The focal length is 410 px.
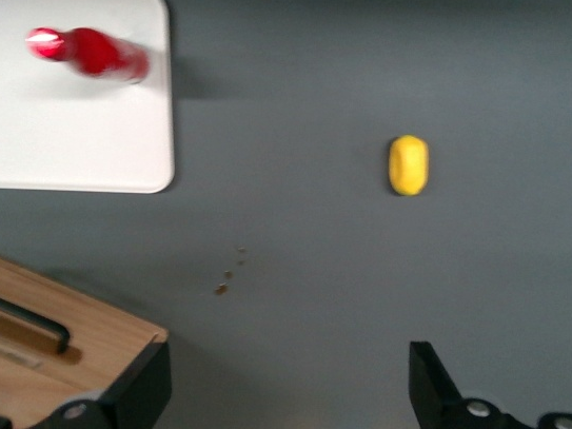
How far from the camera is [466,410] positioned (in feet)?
0.30

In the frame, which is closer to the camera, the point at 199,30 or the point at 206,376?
the point at 199,30

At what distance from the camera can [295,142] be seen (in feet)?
1.86

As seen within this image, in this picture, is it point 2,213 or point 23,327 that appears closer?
point 23,327

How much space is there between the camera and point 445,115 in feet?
1.81

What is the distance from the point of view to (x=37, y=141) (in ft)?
1.89

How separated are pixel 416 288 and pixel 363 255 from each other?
10.1 centimetres

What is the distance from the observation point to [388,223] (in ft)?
1.96

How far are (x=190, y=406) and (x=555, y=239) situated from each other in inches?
25.47

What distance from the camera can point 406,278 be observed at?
2.030ft

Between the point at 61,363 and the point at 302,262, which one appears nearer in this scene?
the point at 61,363

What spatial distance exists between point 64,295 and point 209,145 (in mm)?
306

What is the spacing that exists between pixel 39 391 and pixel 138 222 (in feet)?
0.79

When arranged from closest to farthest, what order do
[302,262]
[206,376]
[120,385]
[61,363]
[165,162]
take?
1. [120,385]
2. [61,363]
3. [165,162]
4. [302,262]
5. [206,376]

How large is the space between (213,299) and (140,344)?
0.386ft

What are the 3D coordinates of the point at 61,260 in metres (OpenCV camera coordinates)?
(-0.335, 0.069, 0.624)

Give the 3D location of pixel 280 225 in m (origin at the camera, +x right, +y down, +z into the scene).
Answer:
(-0.007, 0.015, 0.601)

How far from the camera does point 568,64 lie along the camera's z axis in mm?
528

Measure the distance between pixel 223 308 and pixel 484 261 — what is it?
409mm

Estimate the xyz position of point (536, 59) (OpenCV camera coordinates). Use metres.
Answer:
(0.342, -0.212, 0.528)

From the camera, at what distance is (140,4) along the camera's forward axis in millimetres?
524

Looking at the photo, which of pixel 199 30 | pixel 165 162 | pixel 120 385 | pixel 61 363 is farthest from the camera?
pixel 165 162

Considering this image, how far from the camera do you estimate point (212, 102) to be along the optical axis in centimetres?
55.6
